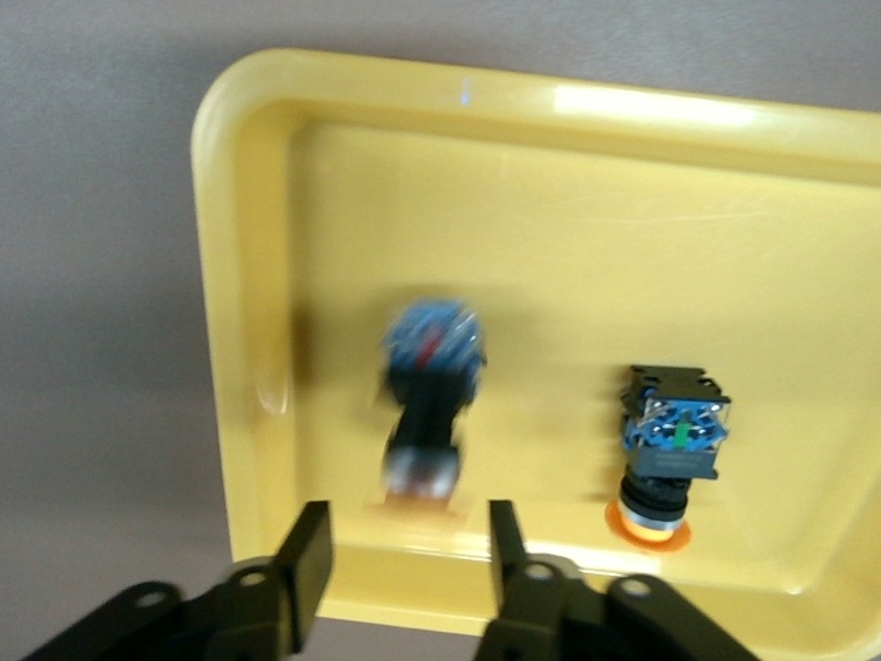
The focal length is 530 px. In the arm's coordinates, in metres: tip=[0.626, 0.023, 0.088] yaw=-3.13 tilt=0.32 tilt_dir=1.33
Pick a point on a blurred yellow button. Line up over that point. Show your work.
Blurred yellow button: pixel (427, 398)
Spot straight below the gripper: (425, 428)
Offset right in the image: about 0.000 m
Offset up in the image: about 0.011 m
Image right, in the arm's axes = (cos(yaw), sin(yaw)) = (cos(-3.13), sin(-3.13)) = (-1.000, -0.012)
Image up, in the arm's axes = (-sin(yaw), cos(yaw)) = (0.012, -1.000)
Move = offset right * image right + offset up * image up = 0.000 * (-1.000, -0.012) + 0.011 * (0.012, -1.000) = (0.000, -0.011) m
New position = tip + move = (0.626, 0.023) + (0.000, -0.011) = (0.626, 0.012) m
Distance to move = sqrt(0.000^2 + (-0.011)^2) = 0.011 m
Already lined up (within 0.02 m)? 0.011 < 0.02, so yes
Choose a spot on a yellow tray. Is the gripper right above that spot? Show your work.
Yellow tray: pixel (248, 277)
Spot straight below the gripper: (425, 428)
Offset right in the image: about -0.071 m
Offset up in the image: about 0.056 m
Image right, in the arm's axes = (cos(yaw), sin(yaw)) = (cos(-3.13), sin(-3.13)) = (-1.000, -0.012)
Image up, in the arm's axes = (-sin(yaw), cos(yaw)) = (0.012, -1.000)
Move = offset right * image right + offset up * image up = -0.071 * (-1.000, -0.012) + 0.056 * (0.012, -1.000) = (0.072, -0.055) m
New position = tip + move = (0.626, 0.023) + (0.072, -0.055) = (0.698, -0.032) m
Distance to move = sqrt(0.072^2 + (-0.055)^2) = 0.091 m
Lined up (within 0.02 m)? 0.091 >= 0.02, so no
